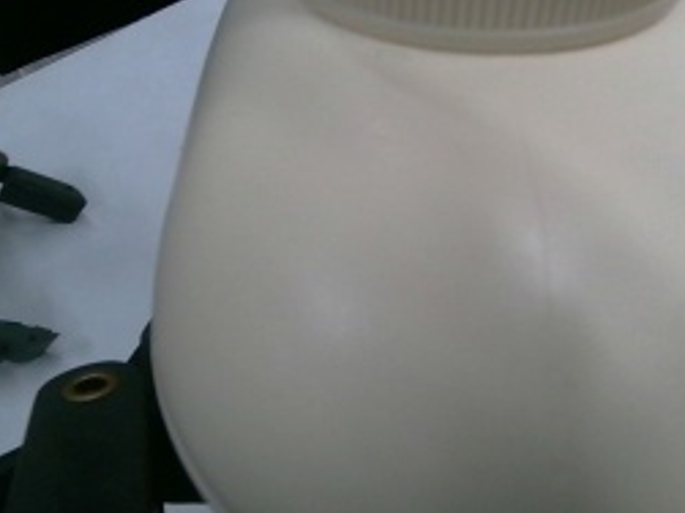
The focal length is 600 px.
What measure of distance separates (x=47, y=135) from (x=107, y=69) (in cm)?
6.6

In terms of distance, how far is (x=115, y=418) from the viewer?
0.076 meters

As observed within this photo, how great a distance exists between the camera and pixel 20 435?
0.278m

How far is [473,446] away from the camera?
2.21 inches

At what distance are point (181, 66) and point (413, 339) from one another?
401 mm

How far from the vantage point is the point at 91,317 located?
12.16 inches

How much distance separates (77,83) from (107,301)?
0.184m

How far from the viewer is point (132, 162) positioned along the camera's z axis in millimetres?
367

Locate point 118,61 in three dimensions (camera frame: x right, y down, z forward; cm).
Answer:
(-15.8, -13.8, 42.2)

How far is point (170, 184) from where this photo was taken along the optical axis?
1.167ft

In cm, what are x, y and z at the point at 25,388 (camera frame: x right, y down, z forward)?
(-15.0, 6.3, 29.0)

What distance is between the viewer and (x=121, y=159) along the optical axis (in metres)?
0.370

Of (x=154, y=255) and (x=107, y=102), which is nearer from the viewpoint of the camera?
(x=154, y=255)

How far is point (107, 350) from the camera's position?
11.70 inches

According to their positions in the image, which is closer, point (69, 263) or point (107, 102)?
point (69, 263)

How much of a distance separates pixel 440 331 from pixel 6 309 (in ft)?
1.041

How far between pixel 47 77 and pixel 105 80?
4.2cm

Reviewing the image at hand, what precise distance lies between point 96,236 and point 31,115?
0.122 m

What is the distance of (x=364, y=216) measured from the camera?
0.202 feet

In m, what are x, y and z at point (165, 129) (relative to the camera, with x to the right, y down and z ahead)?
(-0.112, -0.081, 0.381)
